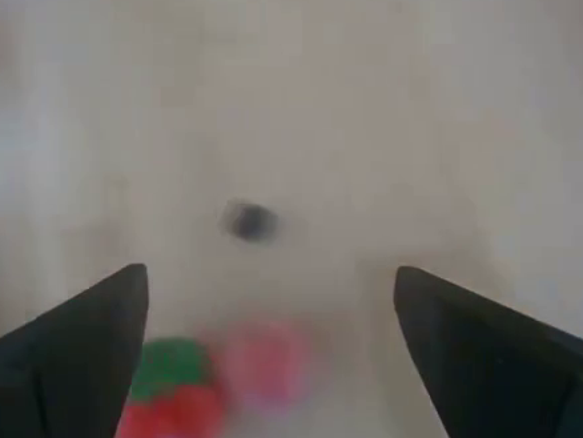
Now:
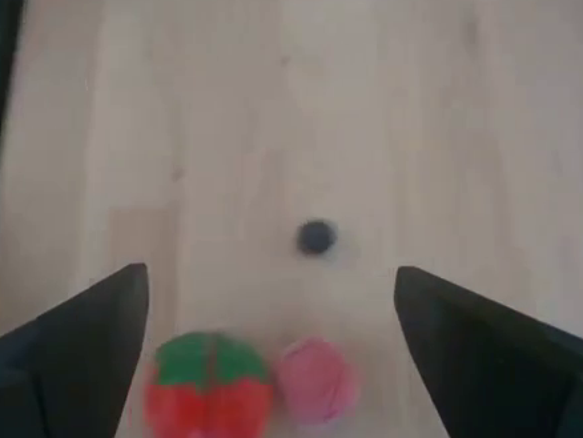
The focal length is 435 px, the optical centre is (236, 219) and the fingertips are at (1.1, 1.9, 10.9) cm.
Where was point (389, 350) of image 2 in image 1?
[343, 327]
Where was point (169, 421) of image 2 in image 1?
[127, 433]
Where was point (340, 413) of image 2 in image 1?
[291, 398]
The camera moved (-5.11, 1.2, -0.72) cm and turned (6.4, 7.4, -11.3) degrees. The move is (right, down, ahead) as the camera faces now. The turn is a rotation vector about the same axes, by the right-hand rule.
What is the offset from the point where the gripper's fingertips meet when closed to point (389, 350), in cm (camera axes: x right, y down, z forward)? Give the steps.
In image 1: (343, 327)
Lens distortion: small
Corrected for the turn = (343, 327) rotated by (-6.4, -7.4, 11.3) degrees = (260, 391)
Parallax in x = 260 - 389 = -129 px
Pixels from centre = 260 - 236 = 24 px
Depth = (focal length * move right - pixels from centre * move ahead) / parallax = (435 * (-5.11) - 24 * (-0.72)) / (-129) = (-2222.85 - (-17.28)) / (-129) = -2205.57 / (-129) = 17.1 cm
Right of the camera = (x - centre x) * depth / focal length = (389 - 236) * 17.1 / 435 = 6.0 cm
Down from the camera = (y - centre y) * depth / focal length = (350 - 219) * 17.1 / 435 = 5.1 cm
Offset = (right, down, depth) - fingertips = (6.0, 5.1, 17.1) - (1.1, 1.9, 10.9) = (4.9, 3.2, 6.2) cm
Between the fingers? no
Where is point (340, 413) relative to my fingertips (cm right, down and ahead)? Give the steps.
In image 1: (291, 398)
Lens distortion: small
Corrected for the turn = (291, 398) rotated by (-6.4, -7.4, 11.3) degrees = (193, 459)
Parallax in x = 193 - 340 = -147 px
Pixels from centre = 193 - 236 = -43 px
Depth = (focal length * move right - pixels from centre * move ahead) / parallax = (435 * (-5.11) - (-43) * (-0.72)) / (-147) = (-2222.85 - 30.96) / (-147) = -2253.81 / (-147) = 15.3 cm
Right of the camera = (x - centre x) * depth / focal length = (340 - 236) * 15.3 / 435 = 3.7 cm
Down from the camera = (y - centre y) * depth / focal length = (413 - 219) * 15.3 / 435 = 6.8 cm
Offset = (right, down, depth) - fingertips = (3.7, 6.8, 15.3) - (1.1, 1.9, 10.9) = (2.6, 4.9, 4.4) cm
Between the fingers? no
